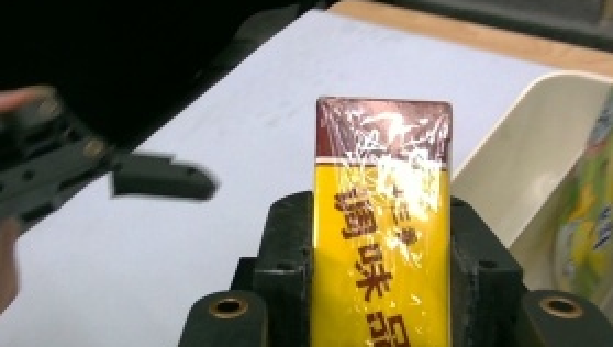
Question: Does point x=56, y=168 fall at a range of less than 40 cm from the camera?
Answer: Yes.

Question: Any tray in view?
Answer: Yes.

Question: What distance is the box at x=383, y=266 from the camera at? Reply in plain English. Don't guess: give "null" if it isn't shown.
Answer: The depth is 8.4 cm.

